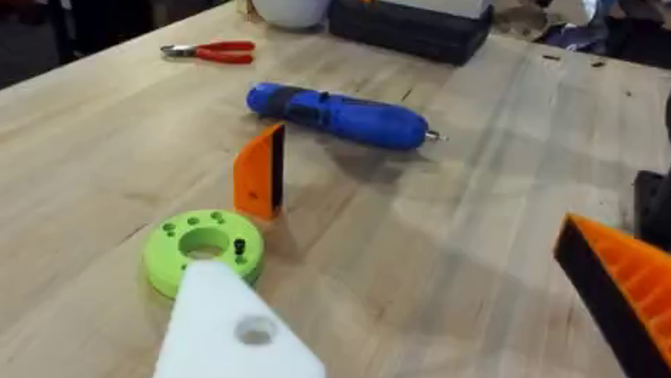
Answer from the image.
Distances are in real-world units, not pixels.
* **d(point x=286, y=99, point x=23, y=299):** 330 mm
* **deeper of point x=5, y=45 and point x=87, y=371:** point x=5, y=45
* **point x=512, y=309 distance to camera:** 391 mm
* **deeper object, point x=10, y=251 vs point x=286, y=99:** point x=286, y=99
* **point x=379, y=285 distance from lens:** 398 mm
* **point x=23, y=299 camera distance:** 356 mm
